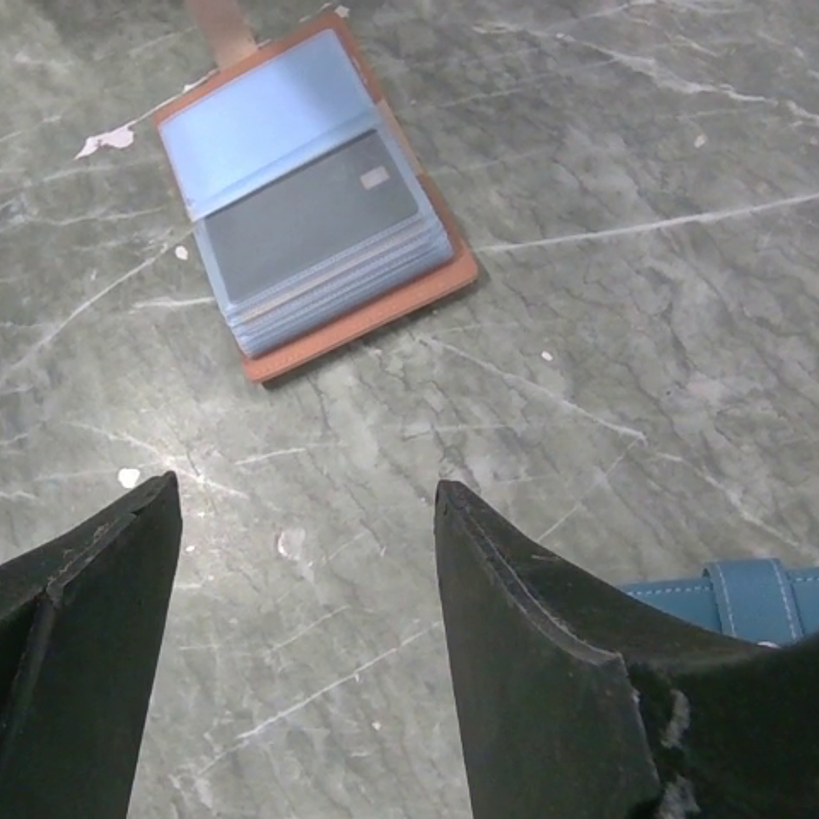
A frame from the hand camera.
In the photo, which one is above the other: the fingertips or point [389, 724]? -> the fingertips
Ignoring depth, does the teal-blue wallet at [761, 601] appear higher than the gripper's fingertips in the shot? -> no
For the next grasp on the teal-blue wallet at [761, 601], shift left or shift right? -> right
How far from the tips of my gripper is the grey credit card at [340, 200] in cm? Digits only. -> 19.1
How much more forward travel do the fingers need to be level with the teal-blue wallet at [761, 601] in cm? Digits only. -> 1.8
